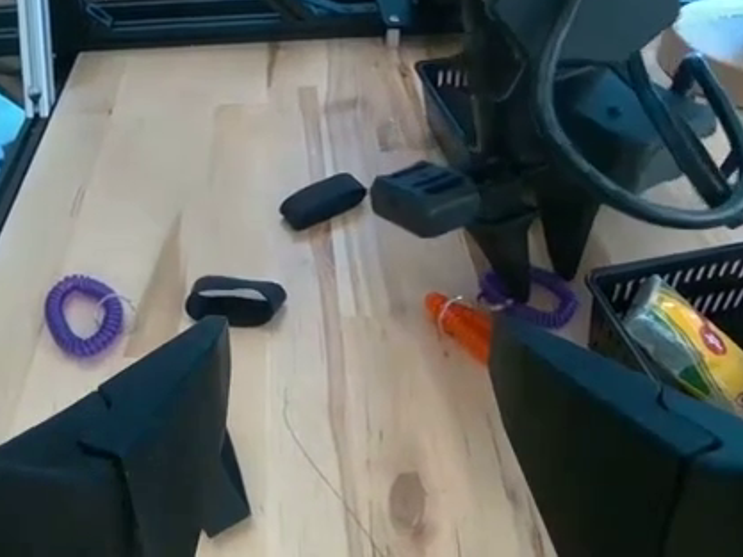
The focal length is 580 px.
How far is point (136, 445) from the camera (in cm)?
6.2
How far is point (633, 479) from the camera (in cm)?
6.7
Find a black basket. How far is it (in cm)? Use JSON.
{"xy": [734, 278], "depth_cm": 31.2}
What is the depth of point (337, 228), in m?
0.393
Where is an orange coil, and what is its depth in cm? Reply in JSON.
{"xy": [460, 322], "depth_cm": 32.6}
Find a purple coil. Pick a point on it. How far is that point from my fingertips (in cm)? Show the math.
Where the fingertips would meet: pixel (372, 334), depth ≈ 10.9 cm
Purple coil: pixel (77, 283), depth ≈ 35.4 cm
Ahead = object depth − fingertip depth = 35.4 − 10.9 = 24.5 cm
Right of the fingertips ≈ -15.7 cm
Down from the fingertips ≈ 1.1 cm
Total distance = √(ahead² + right² + down²) = √(24.5² + (-15.7)² + 1.1²) = 29.1 cm
